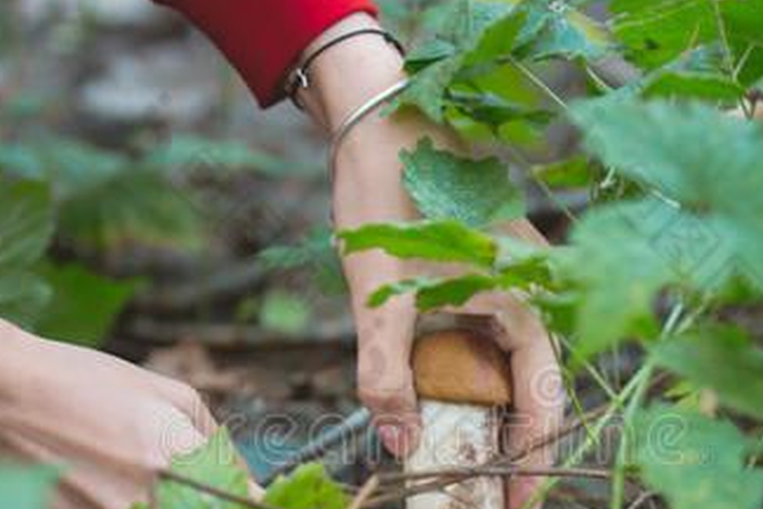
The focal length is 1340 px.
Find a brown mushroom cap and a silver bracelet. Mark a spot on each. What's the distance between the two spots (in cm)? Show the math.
Brown mushroom cap: pixel (460, 368), depth ≈ 56.7 cm
Silver bracelet: pixel (359, 119), depth ≈ 59.1 cm
Difference across the image ≈ 11.9 cm
Depth difference = 59.1 - 56.7 = 2.4 cm
Straight-line distance = √(difference across the image² + depth difference²) = √(11.9² + 2.4²) = 12.1 cm
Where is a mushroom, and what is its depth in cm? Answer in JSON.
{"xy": [458, 444], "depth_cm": 57.1}
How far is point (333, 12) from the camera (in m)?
0.62
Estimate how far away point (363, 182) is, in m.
0.59
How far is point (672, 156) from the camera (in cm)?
39.2
